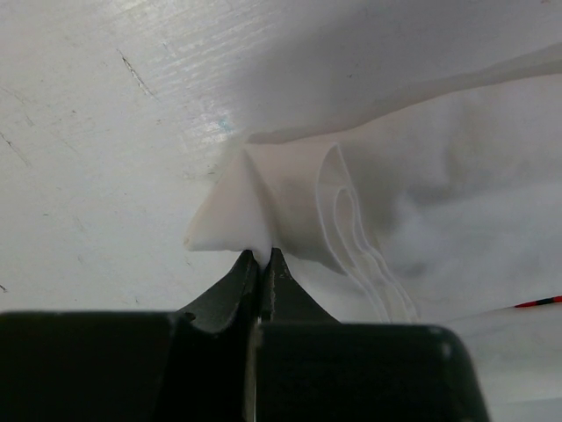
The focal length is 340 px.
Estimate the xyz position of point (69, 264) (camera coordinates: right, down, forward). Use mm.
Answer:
(-112, 27, 182)

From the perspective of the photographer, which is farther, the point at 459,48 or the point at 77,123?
the point at 77,123

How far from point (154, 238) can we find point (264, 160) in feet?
0.24

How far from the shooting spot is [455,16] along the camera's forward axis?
10.0 centimetres

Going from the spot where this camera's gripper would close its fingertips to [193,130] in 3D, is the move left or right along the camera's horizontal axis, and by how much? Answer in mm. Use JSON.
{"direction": "left", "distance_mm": 26}

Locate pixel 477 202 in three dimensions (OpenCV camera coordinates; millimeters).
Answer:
(80, -4, 139)

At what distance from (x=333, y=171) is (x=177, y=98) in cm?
6.3

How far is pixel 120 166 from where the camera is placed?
0.14 m

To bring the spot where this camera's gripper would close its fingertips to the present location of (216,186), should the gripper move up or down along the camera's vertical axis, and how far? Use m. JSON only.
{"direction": "up", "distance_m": 0.028}

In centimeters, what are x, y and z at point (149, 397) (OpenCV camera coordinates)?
(-1.1, 1.6, 3.0)

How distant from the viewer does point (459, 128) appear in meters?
0.12

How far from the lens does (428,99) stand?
116 millimetres

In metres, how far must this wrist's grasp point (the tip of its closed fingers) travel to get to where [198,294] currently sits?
0.07

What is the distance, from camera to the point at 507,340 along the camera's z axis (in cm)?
20.3

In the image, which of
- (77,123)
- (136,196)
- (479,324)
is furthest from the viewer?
(479,324)

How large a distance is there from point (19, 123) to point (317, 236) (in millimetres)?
126

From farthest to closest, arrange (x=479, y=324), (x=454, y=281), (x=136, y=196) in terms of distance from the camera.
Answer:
(x=479, y=324) → (x=454, y=281) → (x=136, y=196)

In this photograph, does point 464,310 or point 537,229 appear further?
point 464,310

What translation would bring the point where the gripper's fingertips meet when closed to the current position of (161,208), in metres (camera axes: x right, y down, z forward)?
(-0.047, -0.020, 0.005)

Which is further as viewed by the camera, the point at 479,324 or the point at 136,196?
the point at 479,324

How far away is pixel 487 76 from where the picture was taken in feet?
0.36

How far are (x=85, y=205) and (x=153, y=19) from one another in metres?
0.09

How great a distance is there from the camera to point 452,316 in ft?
0.61

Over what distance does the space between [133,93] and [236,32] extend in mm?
43

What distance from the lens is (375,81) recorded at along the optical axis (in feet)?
0.37

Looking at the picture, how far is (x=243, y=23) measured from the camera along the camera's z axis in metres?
0.10

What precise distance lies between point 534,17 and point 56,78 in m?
0.15
